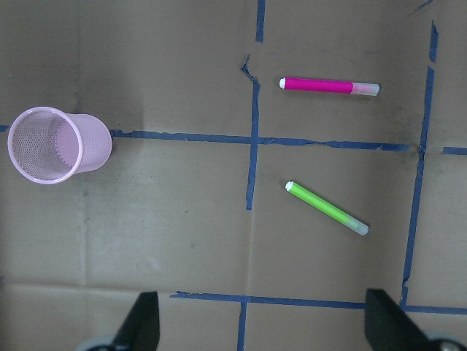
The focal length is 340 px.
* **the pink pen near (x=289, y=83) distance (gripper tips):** 36 centimeters
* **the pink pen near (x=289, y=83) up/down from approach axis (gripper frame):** up: 15 centimeters
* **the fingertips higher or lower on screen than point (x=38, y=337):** higher
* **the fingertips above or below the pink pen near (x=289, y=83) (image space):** below
